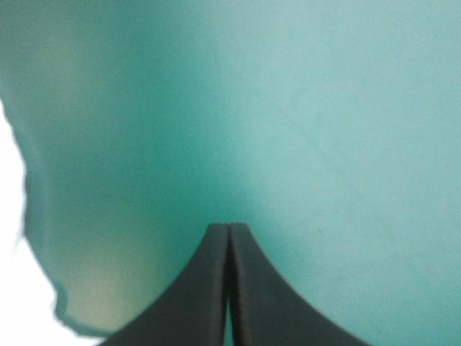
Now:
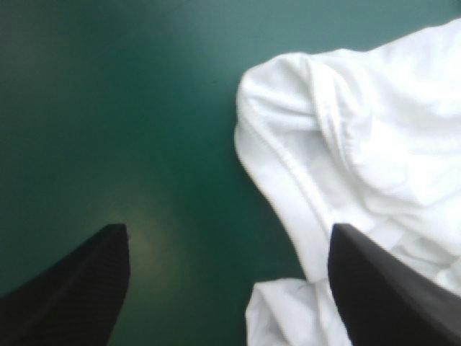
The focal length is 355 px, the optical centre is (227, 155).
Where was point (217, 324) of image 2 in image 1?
out of view
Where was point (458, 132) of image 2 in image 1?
out of view
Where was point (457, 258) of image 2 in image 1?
out of view
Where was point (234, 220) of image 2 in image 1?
out of view
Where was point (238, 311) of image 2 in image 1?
out of view
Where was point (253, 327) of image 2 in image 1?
out of view
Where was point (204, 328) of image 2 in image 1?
out of view
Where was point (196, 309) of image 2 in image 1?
out of view
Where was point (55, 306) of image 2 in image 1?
on the gripper
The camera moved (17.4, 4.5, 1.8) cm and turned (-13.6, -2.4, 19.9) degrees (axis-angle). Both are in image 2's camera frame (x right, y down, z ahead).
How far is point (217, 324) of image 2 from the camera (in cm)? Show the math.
Same point in image 1: out of view, so can't triangulate
Estimated depth ≈ 22.1 cm
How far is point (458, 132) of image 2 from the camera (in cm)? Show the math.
Same point in image 1: out of view, so can't triangulate
Estimated depth ≈ 19.4 cm
